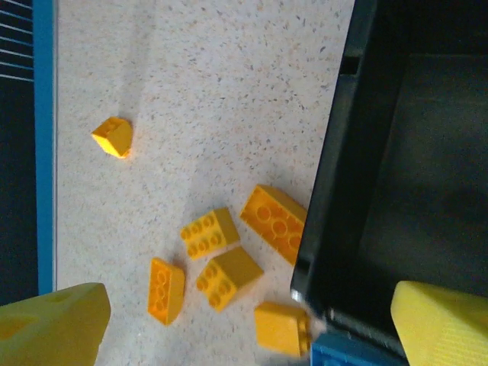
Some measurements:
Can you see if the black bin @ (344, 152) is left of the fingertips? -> nope
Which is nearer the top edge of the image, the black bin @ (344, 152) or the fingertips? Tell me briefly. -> The black bin @ (344, 152) is nearer the top of the image than the fingertips.
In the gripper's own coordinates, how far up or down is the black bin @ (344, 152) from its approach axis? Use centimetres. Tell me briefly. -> A correction of 2.9 centimeters up.
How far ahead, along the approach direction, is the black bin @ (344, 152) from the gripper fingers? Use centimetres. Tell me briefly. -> Looks like 5.3 centimeters.
